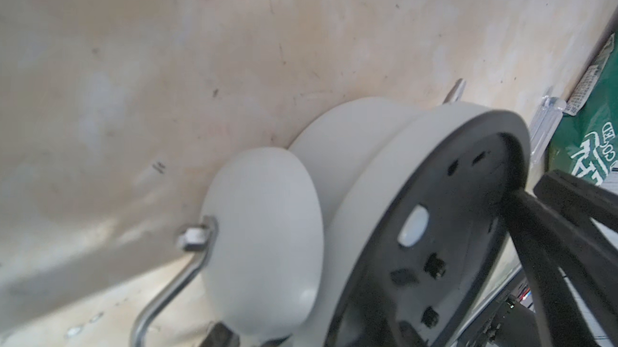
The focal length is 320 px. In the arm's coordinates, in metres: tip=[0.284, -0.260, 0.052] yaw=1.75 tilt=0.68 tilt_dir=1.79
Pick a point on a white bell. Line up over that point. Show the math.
White bell: at (259, 237)
Spot straight below the gripper: (301, 329)
Error right in the image ≈ -0.009 m
Error up in the image ≈ 0.034 m
Image right, in the arm's axes = (cos(yaw), sin(yaw)) = (cos(1.75), sin(1.75)) = (-0.178, 0.984)
Image up, in the arm's axes = (-sin(yaw), cos(yaw)) = (-0.984, -0.178)
Move = error right × image right + error up × image up = -0.009 × (-0.178, 0.984) + 0.034 × (-0.984, -0.178) = (-0.032, -0.015) m
Goal = tip + move = (0.284, -0.260) + (-0.032, -0.015) = (0.252, -0.275) m
Length of the move = √((-0.032)² + (-0.015)²) = 0.035 m
Lined up before moving (within 0.02 m)? 0.035 ≥ 0.02, so no
